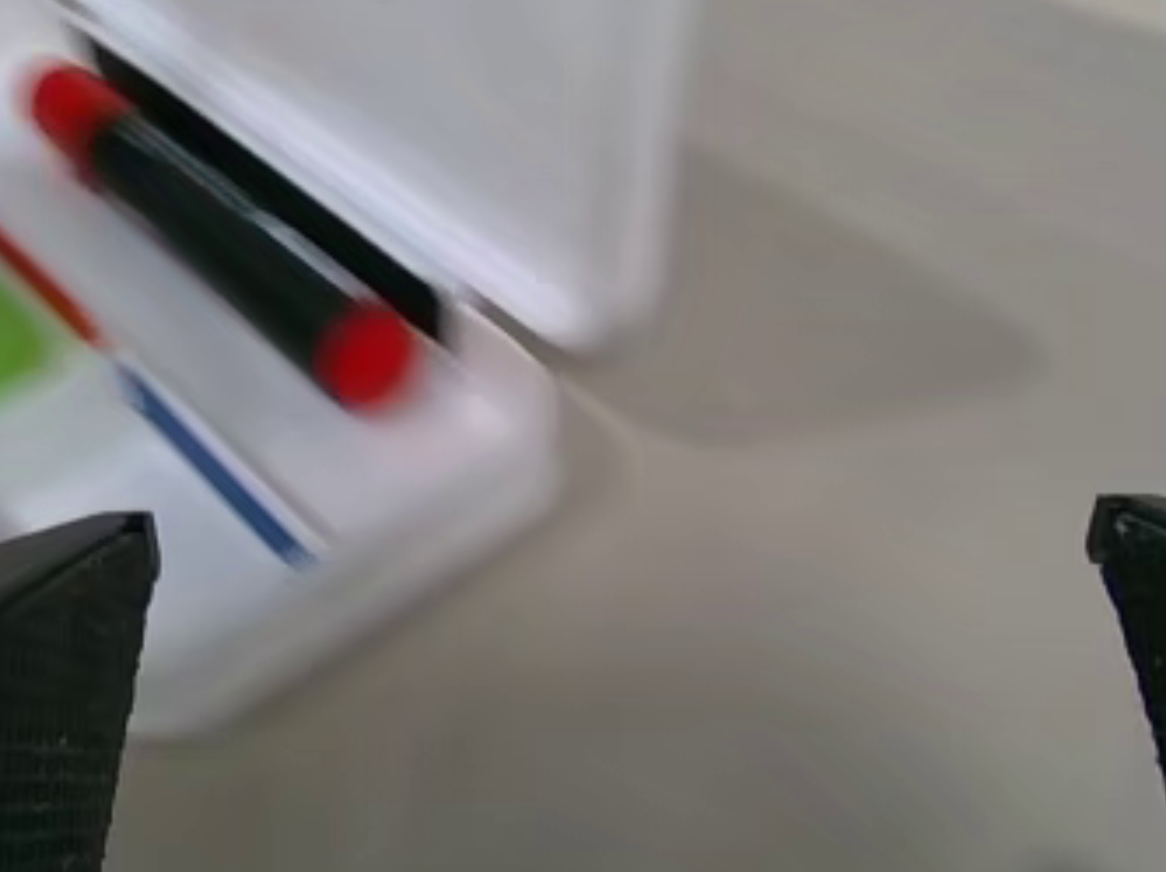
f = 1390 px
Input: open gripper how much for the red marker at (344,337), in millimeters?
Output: 15 mm.
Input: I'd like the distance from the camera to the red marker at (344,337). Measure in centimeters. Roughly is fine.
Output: 22 cm.
